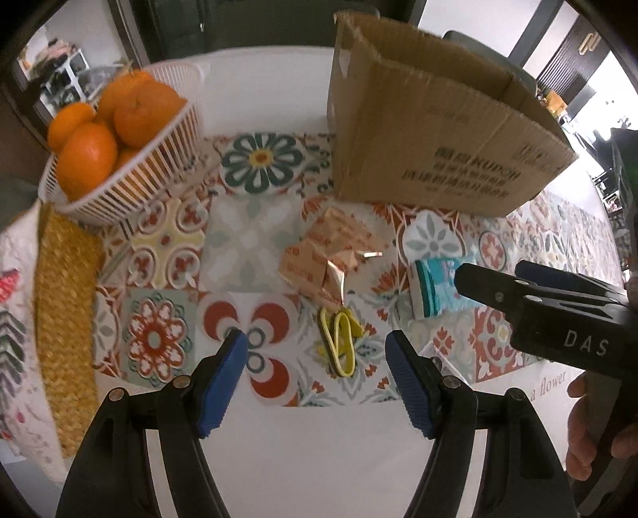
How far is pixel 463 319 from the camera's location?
217mm

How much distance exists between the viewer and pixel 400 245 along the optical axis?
0.754 feet

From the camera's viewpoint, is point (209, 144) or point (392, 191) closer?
point (392, 191)

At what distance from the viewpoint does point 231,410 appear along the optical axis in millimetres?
181

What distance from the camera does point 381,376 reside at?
198mm

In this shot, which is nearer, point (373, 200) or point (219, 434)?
point (219, 434)

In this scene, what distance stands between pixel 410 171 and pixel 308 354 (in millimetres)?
177

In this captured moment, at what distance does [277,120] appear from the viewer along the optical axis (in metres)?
0.266

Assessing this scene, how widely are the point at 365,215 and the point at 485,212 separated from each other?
15.5cm

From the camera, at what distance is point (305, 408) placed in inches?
7.36

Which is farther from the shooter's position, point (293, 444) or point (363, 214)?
point (363, 214)

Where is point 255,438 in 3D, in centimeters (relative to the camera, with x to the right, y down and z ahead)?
(-5.4, 14.8, 17.5)

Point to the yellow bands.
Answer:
(338, 338)

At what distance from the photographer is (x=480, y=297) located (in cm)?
10.8

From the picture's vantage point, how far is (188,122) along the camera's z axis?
196mm

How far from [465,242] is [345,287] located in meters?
0.154

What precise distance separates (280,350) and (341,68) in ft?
0.812

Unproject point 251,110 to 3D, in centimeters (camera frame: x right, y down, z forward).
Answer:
(-8.8, -21.6, 27.0)
